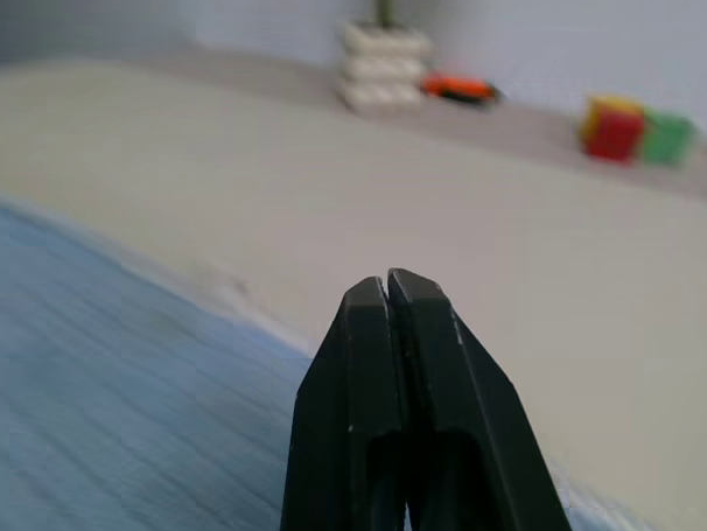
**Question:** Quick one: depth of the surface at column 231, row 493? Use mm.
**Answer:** Roughly 133 mm

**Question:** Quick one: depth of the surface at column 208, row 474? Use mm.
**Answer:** Roughly 137 mm

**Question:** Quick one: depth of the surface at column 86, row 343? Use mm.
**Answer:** Roughly 176 mm

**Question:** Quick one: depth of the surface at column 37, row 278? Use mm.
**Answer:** Roughly 210 mm

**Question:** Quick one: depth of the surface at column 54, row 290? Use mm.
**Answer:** Roughly 204 mm

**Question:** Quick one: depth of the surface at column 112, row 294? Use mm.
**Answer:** Roughly 207 mm

